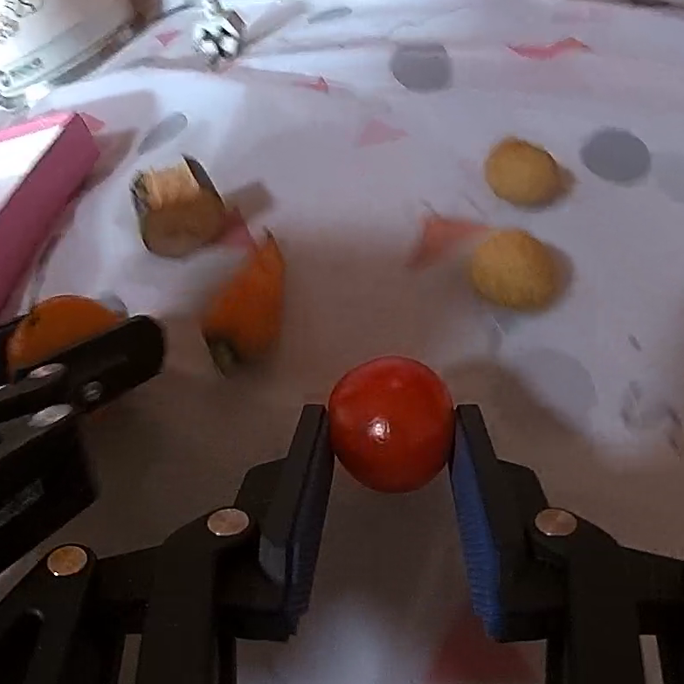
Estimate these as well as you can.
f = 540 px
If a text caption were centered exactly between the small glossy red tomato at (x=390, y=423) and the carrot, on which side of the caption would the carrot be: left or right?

Left.

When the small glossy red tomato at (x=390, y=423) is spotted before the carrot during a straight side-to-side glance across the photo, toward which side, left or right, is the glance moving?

Left.

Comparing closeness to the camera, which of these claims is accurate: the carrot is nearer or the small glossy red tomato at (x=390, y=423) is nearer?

The small glossy red tomato is nearer.

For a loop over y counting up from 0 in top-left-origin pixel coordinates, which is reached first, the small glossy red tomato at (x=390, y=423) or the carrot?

The carrot.

